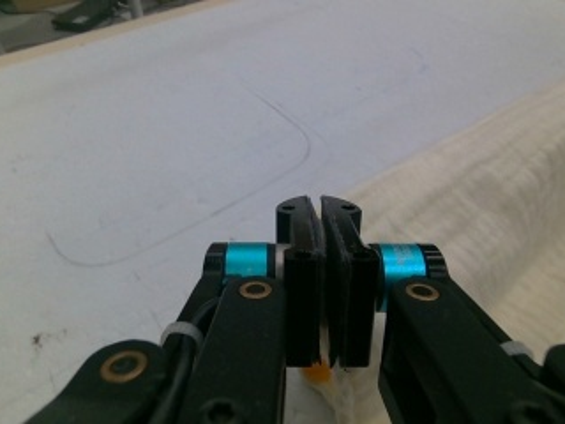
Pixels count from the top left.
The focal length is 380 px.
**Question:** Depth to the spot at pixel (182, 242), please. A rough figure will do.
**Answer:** 17 centimeters

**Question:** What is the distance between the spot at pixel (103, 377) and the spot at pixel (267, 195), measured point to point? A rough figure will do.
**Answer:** 15 centimeters

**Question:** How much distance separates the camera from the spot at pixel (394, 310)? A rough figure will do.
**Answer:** 7 centimeters

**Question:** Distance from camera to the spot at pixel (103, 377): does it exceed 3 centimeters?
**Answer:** yes

